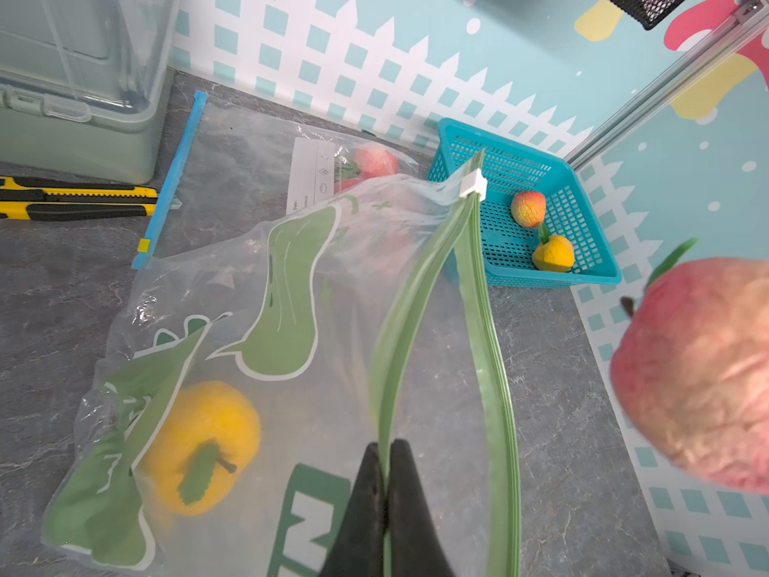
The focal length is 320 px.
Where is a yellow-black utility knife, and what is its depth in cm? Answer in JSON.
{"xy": [117, 203], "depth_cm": 33.3}
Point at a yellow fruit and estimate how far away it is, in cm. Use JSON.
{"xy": [553, 257], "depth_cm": 60.4}
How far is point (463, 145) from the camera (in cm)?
56.4
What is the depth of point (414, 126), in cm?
63.1
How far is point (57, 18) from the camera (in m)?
0.211
